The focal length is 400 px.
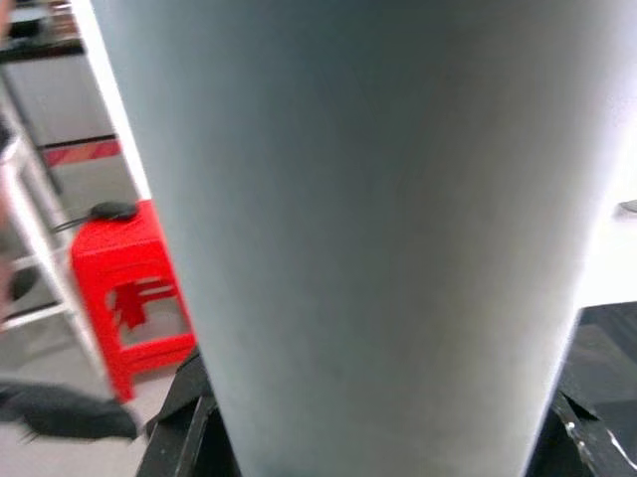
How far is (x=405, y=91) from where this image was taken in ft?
0.122

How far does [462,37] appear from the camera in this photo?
0.116 feet

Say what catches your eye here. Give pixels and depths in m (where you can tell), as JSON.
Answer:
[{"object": "leg", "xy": [348, 220], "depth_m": 0.042}, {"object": "red stool", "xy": [139, 287]}]

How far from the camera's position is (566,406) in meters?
0.066

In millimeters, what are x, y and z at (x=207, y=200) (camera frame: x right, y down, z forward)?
(-13, -4, 46)

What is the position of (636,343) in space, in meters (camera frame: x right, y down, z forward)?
(0.799, 0.279, 1.009)

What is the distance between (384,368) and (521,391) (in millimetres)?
21

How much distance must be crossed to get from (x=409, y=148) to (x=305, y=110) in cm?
1.1

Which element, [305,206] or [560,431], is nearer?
[305,206]

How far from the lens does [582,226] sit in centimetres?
4.7

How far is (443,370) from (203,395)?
1.62 inches

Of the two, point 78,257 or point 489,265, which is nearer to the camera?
point 489,265

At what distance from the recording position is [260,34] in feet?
0.120

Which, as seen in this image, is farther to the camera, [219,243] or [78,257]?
[78,257]

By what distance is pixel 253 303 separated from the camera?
0.050 m

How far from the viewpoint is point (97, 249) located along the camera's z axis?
0.849 metres

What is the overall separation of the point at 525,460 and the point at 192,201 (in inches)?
2.63

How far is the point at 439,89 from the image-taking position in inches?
1.46
